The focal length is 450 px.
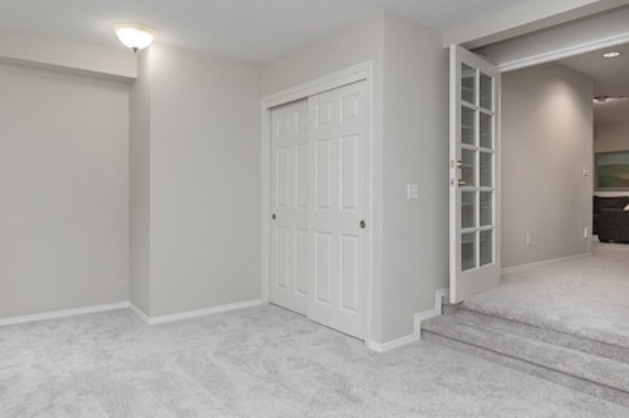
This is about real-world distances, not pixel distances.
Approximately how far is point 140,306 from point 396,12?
3423 mm

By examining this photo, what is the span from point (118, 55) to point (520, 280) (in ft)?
14.5

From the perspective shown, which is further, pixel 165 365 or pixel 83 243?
pixel 83 243

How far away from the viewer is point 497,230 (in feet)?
13.7

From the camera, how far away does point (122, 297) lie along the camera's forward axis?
4654 millimetres

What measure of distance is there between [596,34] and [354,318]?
2888 millimetres

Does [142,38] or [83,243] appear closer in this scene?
[142,38]

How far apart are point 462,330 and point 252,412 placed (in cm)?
176

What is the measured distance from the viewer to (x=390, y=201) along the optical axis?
3462mm

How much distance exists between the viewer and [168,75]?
162 inches

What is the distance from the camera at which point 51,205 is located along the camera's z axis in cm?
422

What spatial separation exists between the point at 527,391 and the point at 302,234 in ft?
7.64

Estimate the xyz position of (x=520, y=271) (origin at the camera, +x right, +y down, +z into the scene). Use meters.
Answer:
(2.28, 0.69, 5.04)

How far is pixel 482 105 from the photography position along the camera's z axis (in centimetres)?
400

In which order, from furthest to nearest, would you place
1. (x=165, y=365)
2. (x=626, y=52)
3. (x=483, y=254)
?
(x=626, y=52)
(x=483, y=254)
(x=165, y=365)

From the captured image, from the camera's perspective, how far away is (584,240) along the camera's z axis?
6332mm

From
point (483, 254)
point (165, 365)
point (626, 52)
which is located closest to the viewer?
point (165, 365)

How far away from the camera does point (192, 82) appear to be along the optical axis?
4.26 metres

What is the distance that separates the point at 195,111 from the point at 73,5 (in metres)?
1.33

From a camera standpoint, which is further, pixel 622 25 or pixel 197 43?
pixel 197 43

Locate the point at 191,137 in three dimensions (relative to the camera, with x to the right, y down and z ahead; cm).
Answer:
(-116, -68, 428)

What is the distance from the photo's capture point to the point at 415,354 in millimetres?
3342

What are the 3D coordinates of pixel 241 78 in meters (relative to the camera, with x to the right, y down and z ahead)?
(-0.75, -1.34, 4.61)
